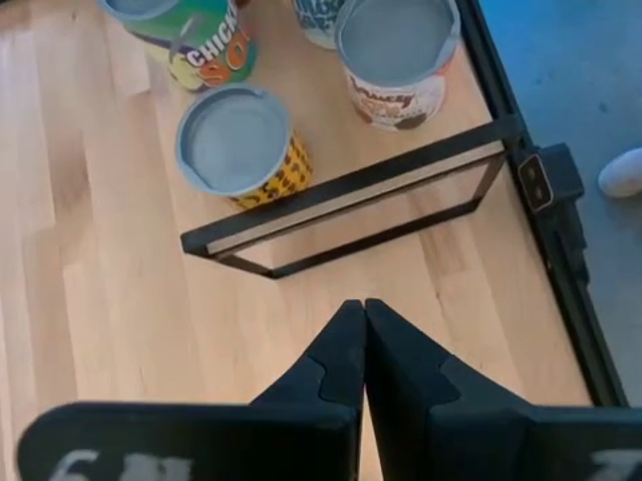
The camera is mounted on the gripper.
- front-most of pixel <6, 301>, the yellow label at <286, 174>: The yellow label at <286, 174>
- far object pixel <137, 197> vs pixel <440, 156>: Pixel <137, 197>
- Euclidean distance pixel <401, 262> to the yellow label at <286, 174>: 20.3 cm
- real distance pixel <344, 295> to pixel <492, 261>: 14.0 cm
- pixel <492, 261> depth: 39.4 cm
- pixel <50, 390> distance from lens: 45.1 cm
